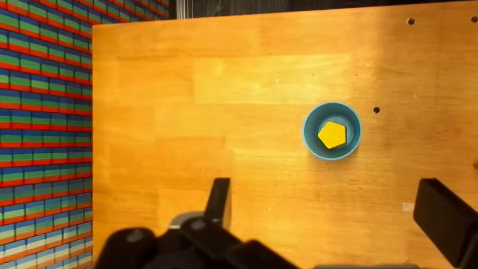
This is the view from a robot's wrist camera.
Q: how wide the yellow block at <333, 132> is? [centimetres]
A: 3.7 centimetres
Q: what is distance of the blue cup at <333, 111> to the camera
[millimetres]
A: 512 millimetres
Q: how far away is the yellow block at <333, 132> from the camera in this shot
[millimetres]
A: 490 millimetres
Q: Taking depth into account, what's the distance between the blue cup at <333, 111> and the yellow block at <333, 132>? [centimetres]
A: 4.1 centimetres
